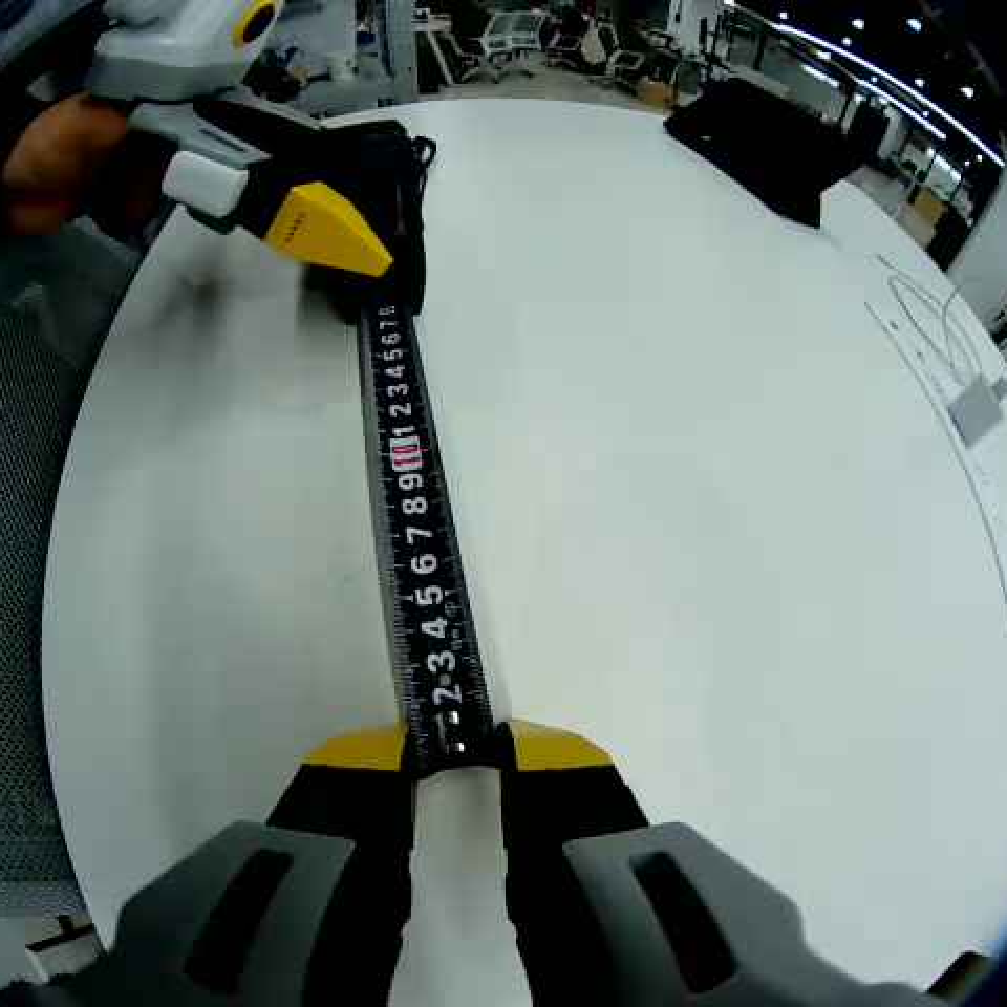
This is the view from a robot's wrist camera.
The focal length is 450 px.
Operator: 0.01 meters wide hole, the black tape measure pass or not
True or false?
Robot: false
